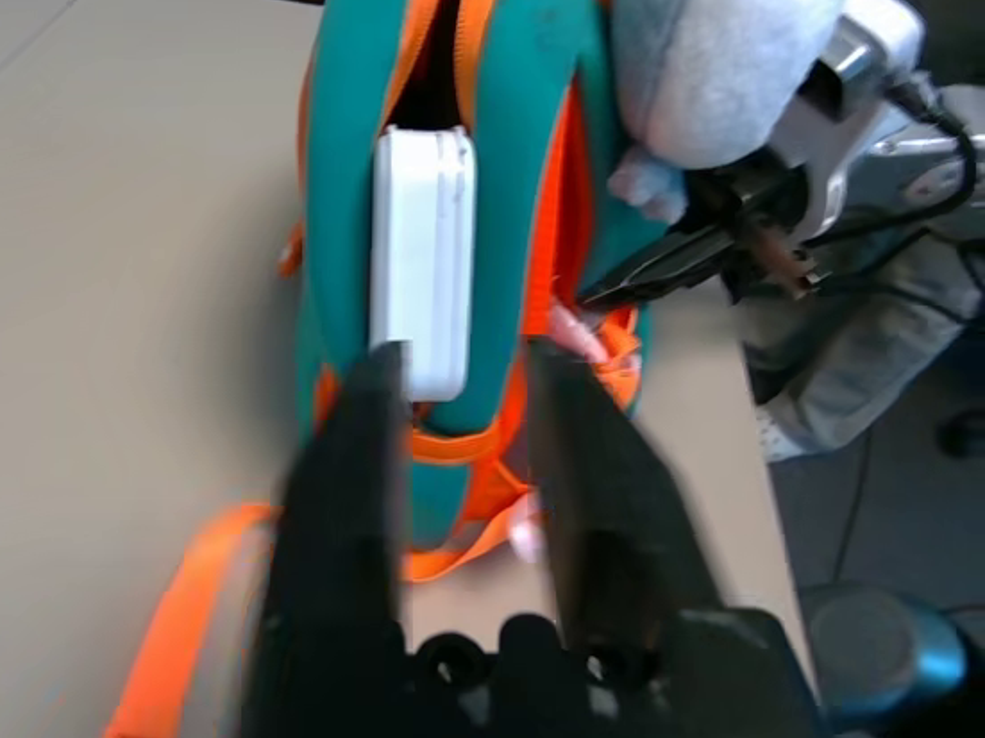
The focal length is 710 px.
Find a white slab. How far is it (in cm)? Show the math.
Pixel: (424, 258)
Edge pixels: (417, 401), (426, 131)
Apparent size = sqrt((426 - 417)**2 + (401 - 131)**2) = 270 px
True size ~ 8.6 cm
Distance = focal length * true size / apparent size = 710 * 8.6 / 270 = 22.6 cm
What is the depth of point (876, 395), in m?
1.264
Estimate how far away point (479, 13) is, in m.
0.207
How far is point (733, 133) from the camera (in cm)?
21.3
